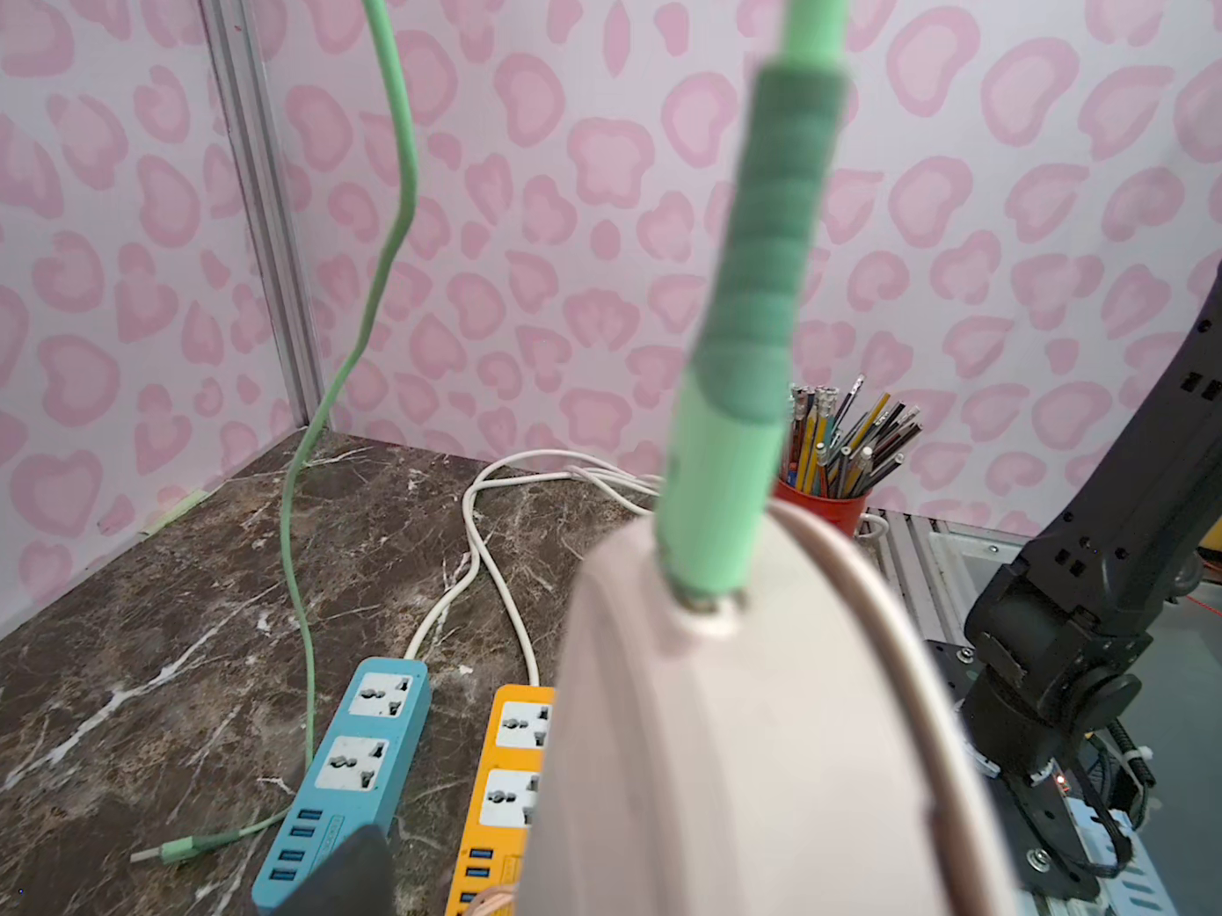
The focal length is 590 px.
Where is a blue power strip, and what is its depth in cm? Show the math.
Pixel: (356, 776)
Edges: (309, 773), (393, 813)
Size in pixels = √((393 − 309)² + (813 − 773)²) = 93 px
True size ≈ 5.6 cm
Depth = focal length × true size ÷ size in pixels = 590 × 5.6 ÷ 93 = 35.5 cm
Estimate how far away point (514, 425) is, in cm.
77.1
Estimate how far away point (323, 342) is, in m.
0.75
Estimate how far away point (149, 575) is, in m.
0.52
